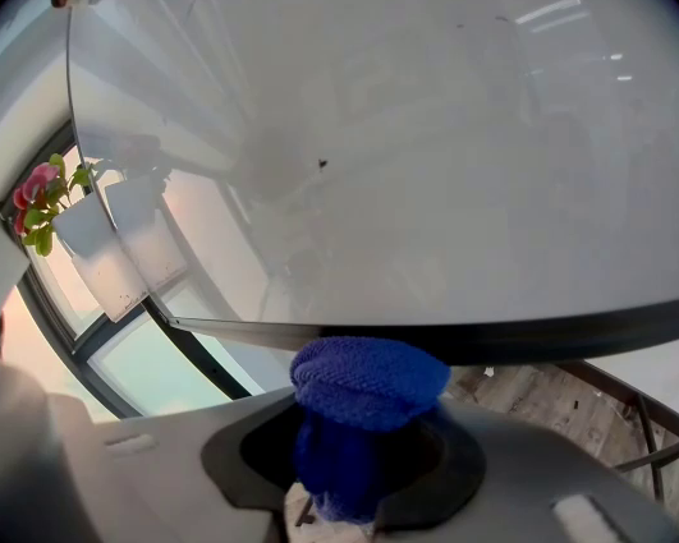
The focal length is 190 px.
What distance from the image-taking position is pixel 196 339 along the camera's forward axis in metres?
0.314

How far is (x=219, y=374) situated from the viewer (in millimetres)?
334

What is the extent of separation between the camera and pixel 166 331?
0.898 ft

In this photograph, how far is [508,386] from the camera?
22.60 inches

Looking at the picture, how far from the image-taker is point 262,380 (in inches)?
22.27

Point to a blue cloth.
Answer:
[368, 385]

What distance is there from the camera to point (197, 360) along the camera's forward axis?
1.012 ft
